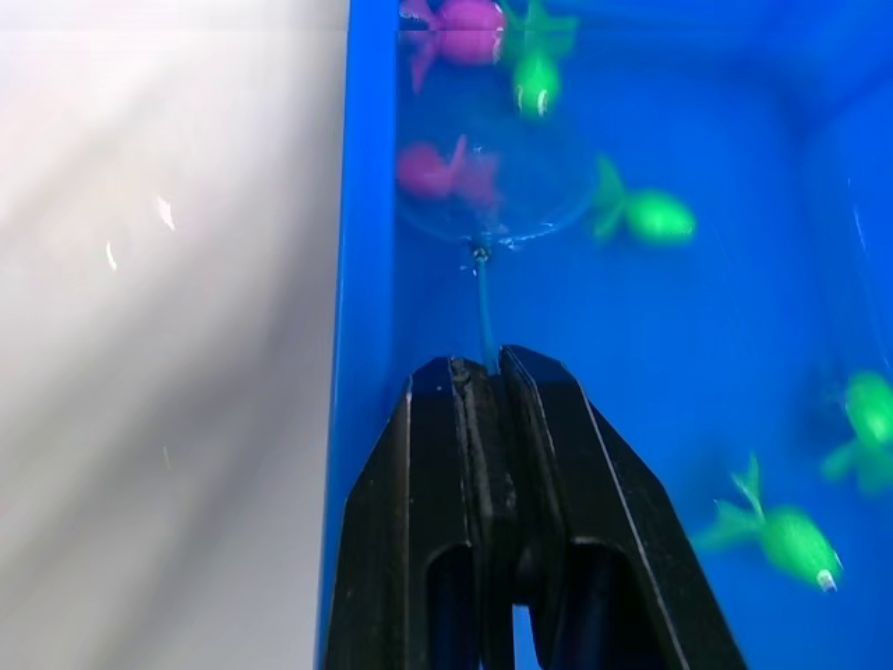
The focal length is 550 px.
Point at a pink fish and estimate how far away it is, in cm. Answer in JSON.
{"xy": [463, 34], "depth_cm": 18.0}
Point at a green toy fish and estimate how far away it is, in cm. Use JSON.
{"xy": [796, 545], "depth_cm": 14.9}
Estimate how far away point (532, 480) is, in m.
0.07
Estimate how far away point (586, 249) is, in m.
0.17
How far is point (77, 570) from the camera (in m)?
0.15
